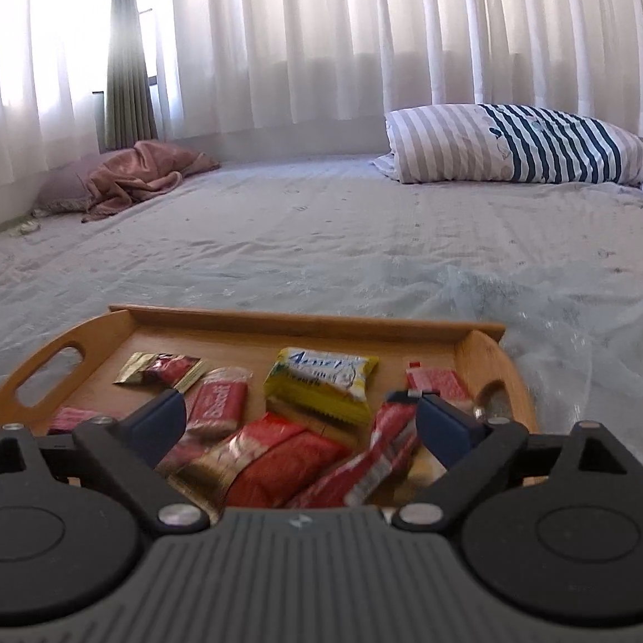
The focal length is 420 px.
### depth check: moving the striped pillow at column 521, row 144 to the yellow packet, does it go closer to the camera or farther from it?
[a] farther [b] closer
b

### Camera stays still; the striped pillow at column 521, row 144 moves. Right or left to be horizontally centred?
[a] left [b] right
a

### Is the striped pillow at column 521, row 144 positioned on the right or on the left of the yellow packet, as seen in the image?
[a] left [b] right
b

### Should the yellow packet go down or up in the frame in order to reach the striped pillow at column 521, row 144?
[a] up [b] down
a

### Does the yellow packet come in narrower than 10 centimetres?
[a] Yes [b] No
a

